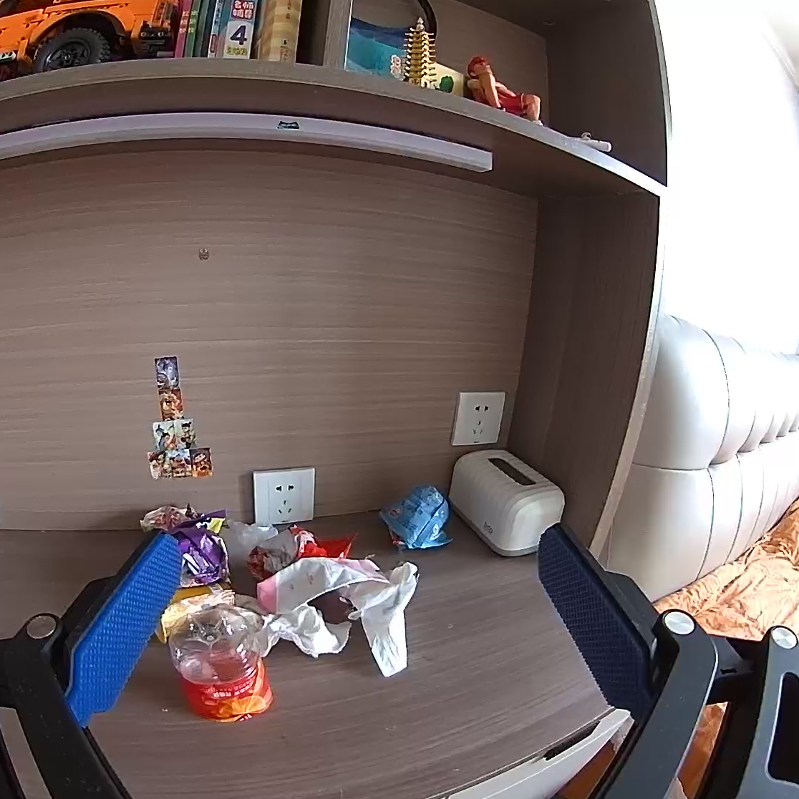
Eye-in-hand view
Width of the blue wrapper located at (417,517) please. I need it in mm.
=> 86 mm
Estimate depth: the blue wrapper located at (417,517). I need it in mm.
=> 557 mm
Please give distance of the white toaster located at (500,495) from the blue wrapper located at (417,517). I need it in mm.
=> 119 mm
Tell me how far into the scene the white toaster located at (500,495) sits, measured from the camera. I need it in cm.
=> 56.8 cm
